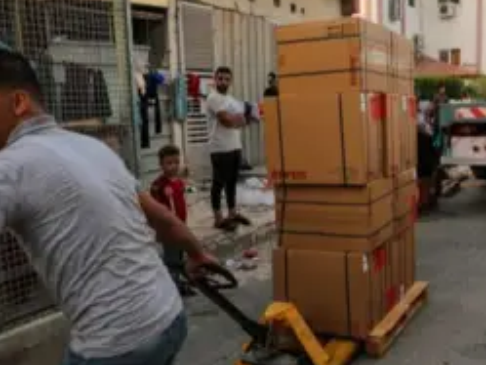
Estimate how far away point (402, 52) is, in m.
5.160
